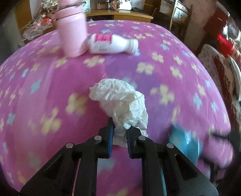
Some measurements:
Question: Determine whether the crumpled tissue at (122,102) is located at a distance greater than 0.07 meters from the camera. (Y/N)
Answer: Y

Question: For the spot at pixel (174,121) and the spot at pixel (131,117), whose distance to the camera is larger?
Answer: spot at pixel (174,121)

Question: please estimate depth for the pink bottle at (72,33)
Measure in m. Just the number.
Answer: 0.141

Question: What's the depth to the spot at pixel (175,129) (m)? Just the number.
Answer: 0.132

